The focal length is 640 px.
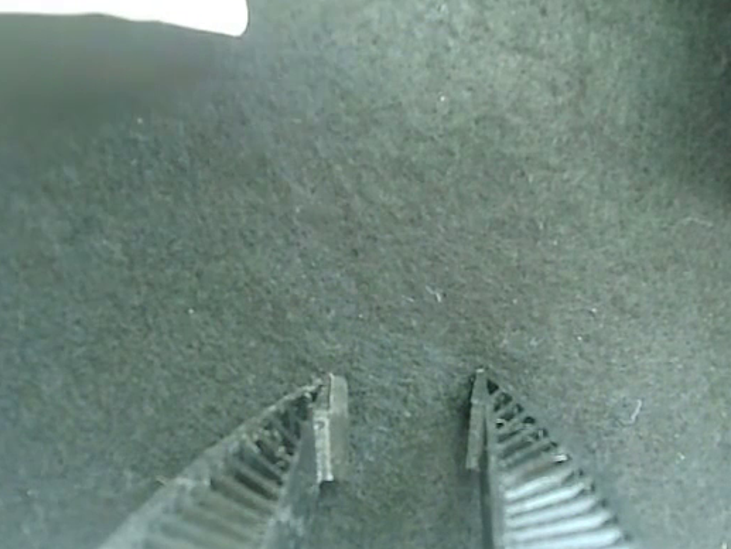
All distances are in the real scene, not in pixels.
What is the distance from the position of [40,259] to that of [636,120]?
127 mm

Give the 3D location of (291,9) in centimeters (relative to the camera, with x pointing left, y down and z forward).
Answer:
(1.5, -5.5, 13.4)

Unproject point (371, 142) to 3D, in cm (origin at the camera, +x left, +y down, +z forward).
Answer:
(-0.1, -2.7, 13.4)

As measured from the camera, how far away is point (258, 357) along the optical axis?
0.132 meters

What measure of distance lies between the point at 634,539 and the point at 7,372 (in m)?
0.120

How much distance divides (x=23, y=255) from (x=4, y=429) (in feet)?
0.116

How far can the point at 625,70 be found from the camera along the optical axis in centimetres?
13.6

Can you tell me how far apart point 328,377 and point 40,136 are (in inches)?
3.01

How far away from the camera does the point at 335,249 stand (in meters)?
0.133

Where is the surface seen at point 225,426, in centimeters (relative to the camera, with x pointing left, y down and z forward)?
(2.9, 3.1, 13.2)

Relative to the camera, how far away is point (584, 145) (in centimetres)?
13.5

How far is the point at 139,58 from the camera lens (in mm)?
133

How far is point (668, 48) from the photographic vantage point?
137 mm

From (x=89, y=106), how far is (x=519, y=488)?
110 mm

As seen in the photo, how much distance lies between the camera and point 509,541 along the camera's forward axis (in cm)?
9.4

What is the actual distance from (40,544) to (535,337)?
109 mm

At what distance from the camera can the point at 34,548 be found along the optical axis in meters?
0.130

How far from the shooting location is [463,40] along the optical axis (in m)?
0.135
